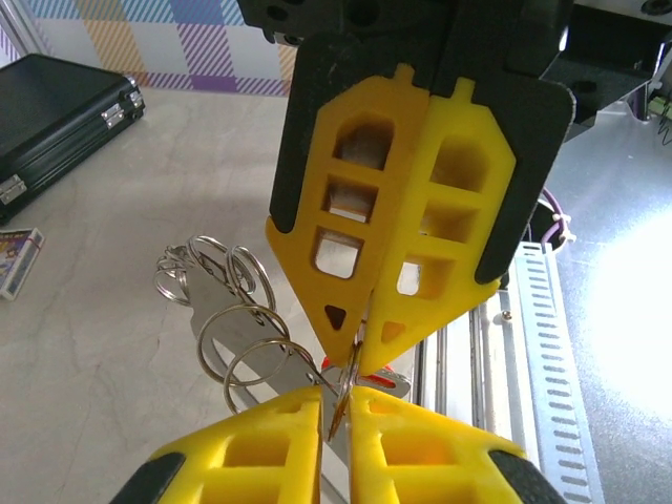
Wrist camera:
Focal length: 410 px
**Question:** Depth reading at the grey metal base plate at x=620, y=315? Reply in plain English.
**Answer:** It's roughly 39.0 cm from the lens.

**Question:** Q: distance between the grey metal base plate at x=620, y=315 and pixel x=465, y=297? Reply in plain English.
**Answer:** Roughly 39.6 cm in a straight line.

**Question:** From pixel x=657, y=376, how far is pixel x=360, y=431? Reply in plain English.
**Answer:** About 40.2 cm.

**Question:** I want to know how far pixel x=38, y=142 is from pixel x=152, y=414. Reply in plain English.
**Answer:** Roughly 37.6 cm in a straight line.

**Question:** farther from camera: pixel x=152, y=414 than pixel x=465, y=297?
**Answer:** yes

